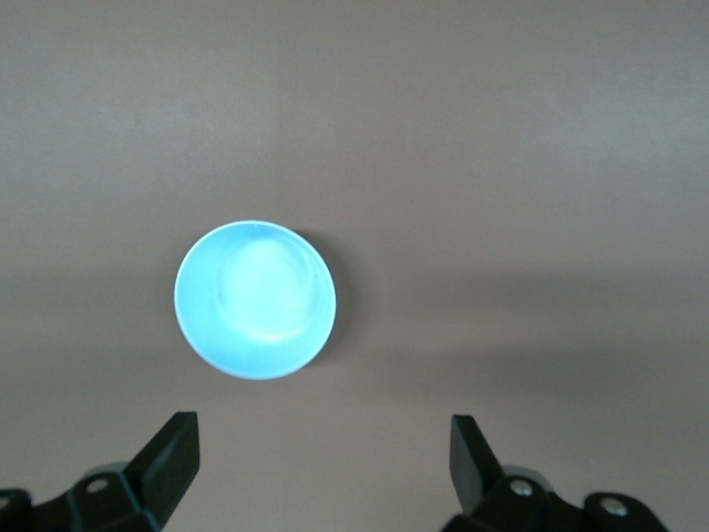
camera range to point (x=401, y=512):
15 inches
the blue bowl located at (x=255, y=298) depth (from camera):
14 inches
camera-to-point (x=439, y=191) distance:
13 inches
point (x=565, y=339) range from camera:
14 inches
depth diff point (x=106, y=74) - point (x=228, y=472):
-2 inches
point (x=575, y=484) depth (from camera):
15 inches
